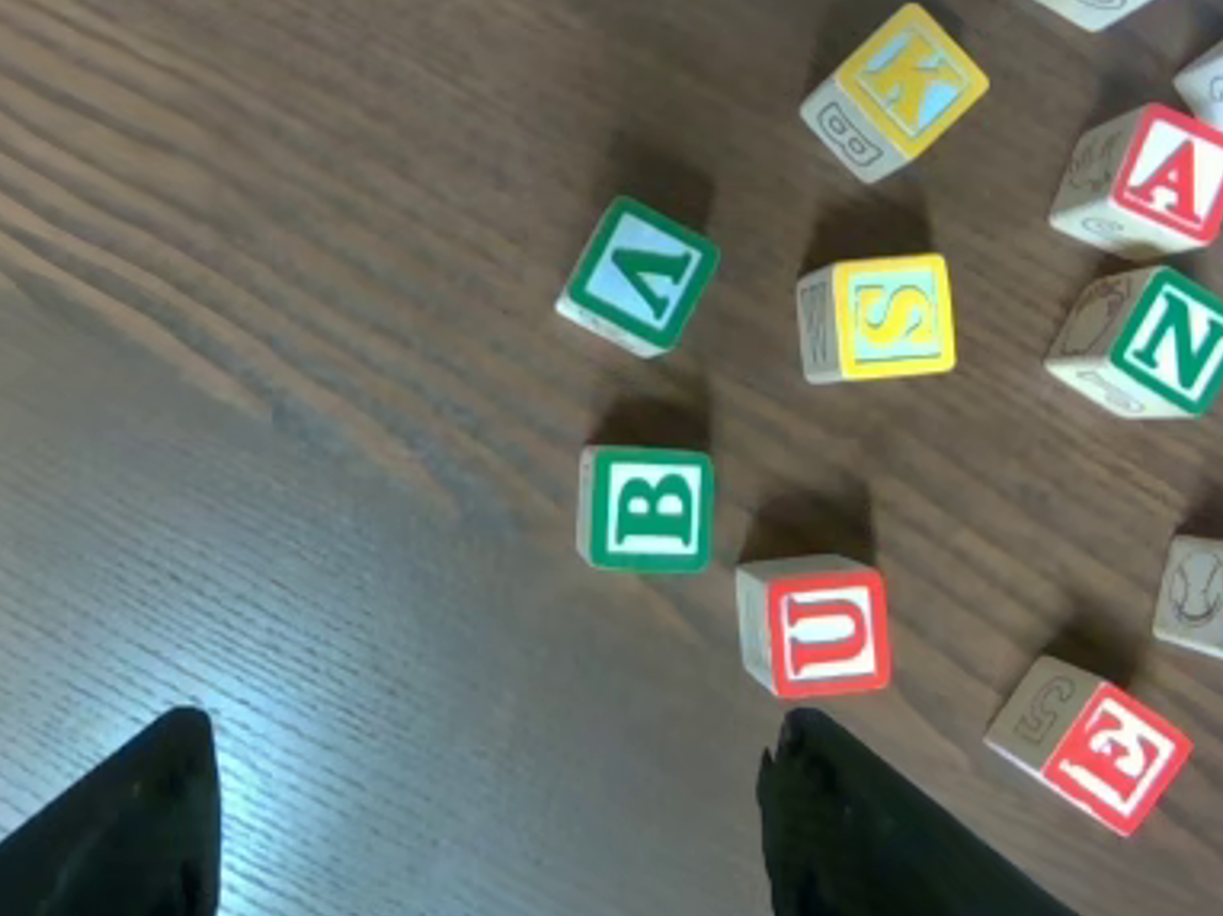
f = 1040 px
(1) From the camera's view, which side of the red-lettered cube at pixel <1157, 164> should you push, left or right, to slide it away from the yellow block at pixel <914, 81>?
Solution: left
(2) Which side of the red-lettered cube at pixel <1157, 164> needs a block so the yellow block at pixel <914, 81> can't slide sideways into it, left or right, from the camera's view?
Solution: left
